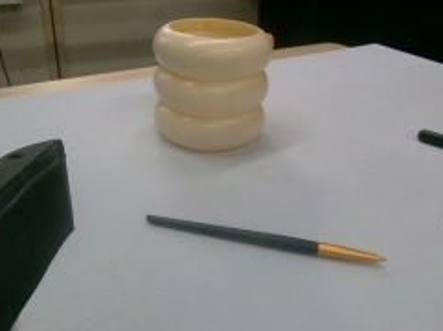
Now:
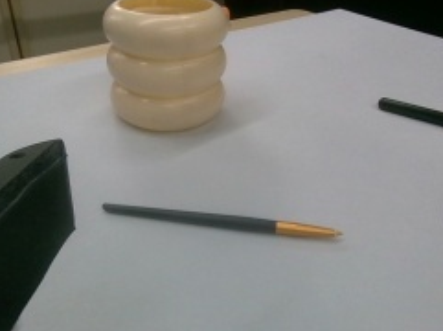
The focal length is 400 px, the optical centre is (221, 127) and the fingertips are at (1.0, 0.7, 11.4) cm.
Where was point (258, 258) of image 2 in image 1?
[300, 278]
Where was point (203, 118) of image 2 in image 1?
[243, 140]
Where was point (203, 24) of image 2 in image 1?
[249, 48]
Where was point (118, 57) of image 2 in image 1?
[165, 77]
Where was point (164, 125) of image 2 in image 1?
[205, 145]
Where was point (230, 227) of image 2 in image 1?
[272, 245]
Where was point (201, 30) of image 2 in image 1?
[247, 53]
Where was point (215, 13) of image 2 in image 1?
[261, 39]
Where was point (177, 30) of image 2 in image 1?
[224, 52]
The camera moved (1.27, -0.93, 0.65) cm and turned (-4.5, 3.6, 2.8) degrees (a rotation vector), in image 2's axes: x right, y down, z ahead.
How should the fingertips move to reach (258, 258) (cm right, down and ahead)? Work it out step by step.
In image 1: (300, 278)
Lens distortion: small
With the camera's turn undone = (300, 278) rotated by (4.5, -3.6, -2.8) degrees = (279, 238)
Shift in x = 279 - 258 = 21 px
Pixels from centre = 279 - 221 = 58 px
Depth = (focal length * move right - pixels from centre * move ahead) / shift = (400 * 1.27 - 58 * 0.65) / 21 = (508 - 37.7) / 21 = 470.3 / 21 = 22.4 cm
Right of the camera = (x - centre x) * depth / focal length = (258 - 221) * 22.4 / 400 = 2.1 cm
Down from the camera = (y - centre y) * depth / focal length = (258 - 127) * 22.4 / 400 = 7.3 cm
From the fingertips = (right, down, depth) - fingertips = (2.1, 7.3, 22.4) - (1.0, 0.7, 11.4) = (1.1, 6.6, 11.0) cm
Would the fingertips close on that exact spot? no
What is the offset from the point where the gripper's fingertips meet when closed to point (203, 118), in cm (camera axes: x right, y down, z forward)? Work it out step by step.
In image 1: (243, 140)
Lens distortion: small
With the camera's turn undone = (243, 140) rotated by (4.5, -3.6, -2.8) degrees = (218, 108)
Shift in x = 218 - 203 = 15 px
Pixels from centre = 218 - 221 = -3 px
Depth = (focal length * move right - pixels from centre * move ahead) / shift = (400 * 1.27 - (-3) * 0.65) / 15 = (508 - (-1.95)) / 15 = 509.95 / 15 = 34.0 cm
Right of the camera = (x - centre x) * depth / focal length = (203 - 221) * 34.0 / 400 = -1.5 cm
Down from the camera = (y - centre y) * depth / focal length = (118 - 127) * 34.0 / 400 = -0.8 cm
From the fingertips = (right, down, depth) - fingertips = (-1.5, -0.8, 34.0) - (1.0, 0.7, 11.4) = (-2.5, -1.5, 22.6) cm
Would the fingertips close on that exact spot? no
